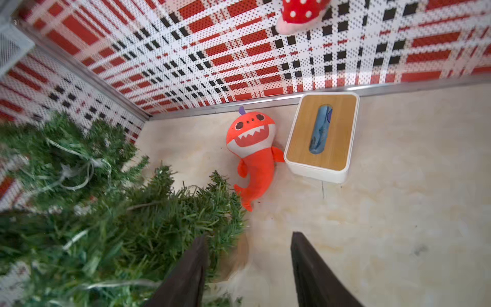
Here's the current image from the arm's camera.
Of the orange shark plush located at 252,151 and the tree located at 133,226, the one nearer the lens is the tree.
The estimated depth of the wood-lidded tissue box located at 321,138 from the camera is 0.36 m.
